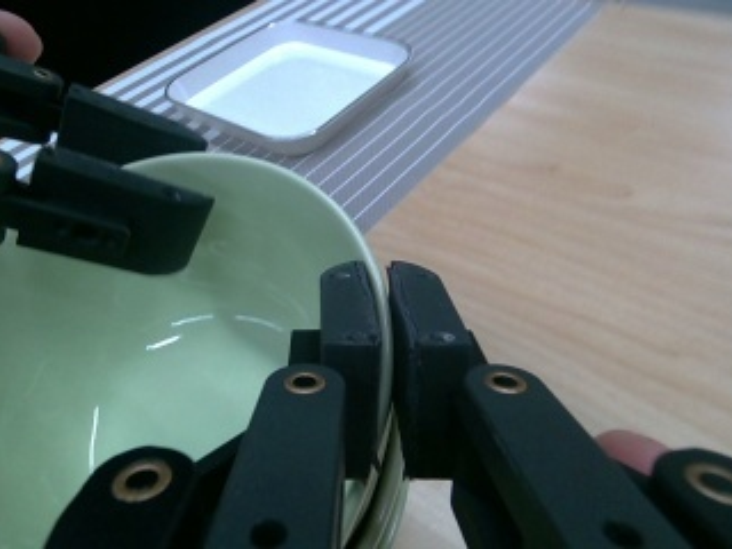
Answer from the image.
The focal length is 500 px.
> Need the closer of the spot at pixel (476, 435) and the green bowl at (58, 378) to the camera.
the spot at pixel (476, 435)
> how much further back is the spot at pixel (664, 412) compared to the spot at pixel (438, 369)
approximately 4.8 in
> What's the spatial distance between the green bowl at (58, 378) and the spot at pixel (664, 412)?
approximately 8.4 in
